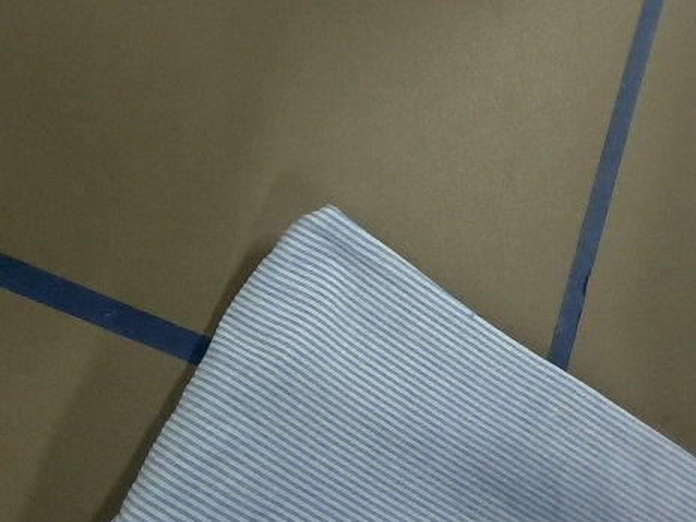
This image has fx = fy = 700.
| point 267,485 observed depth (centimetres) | 22.4 |
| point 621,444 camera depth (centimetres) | 27.0 |
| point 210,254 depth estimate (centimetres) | 24.0 |
